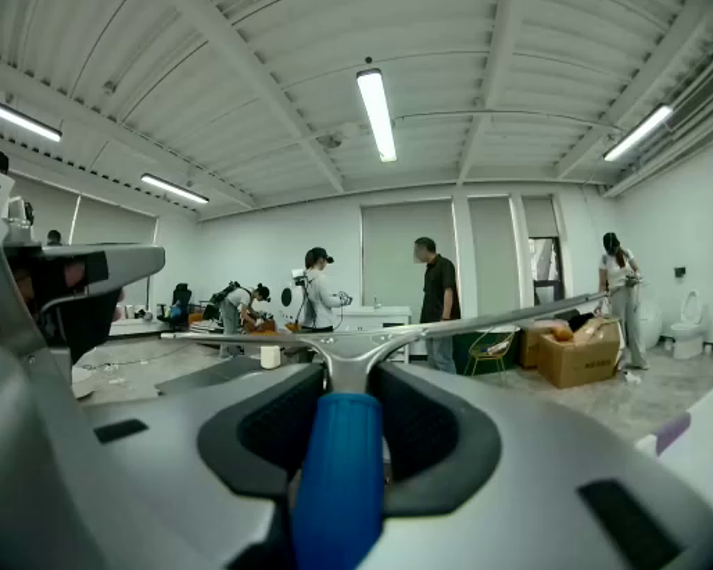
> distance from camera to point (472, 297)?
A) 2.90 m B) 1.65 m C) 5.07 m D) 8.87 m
A
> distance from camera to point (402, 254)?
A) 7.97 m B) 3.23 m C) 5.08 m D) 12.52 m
B
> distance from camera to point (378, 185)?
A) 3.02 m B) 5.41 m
A
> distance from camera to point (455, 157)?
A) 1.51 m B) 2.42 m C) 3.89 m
B
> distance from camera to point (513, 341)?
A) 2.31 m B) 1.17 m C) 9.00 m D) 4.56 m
A
